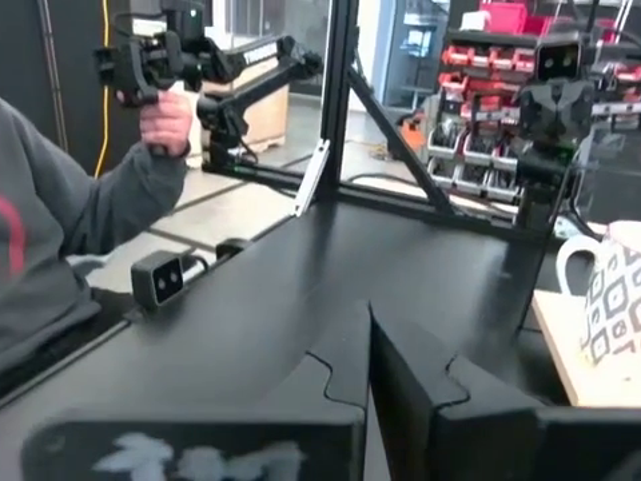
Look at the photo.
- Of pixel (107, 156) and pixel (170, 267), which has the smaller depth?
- Pixel (170, 267)
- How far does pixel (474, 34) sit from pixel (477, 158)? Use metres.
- Approximately 0.59 m
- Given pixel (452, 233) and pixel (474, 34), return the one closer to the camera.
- Pixel (452, 233)
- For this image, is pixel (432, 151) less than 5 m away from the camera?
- Yep
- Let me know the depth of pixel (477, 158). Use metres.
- Approximately 2.15 m
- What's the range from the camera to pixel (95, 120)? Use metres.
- Approximately 2.32 m
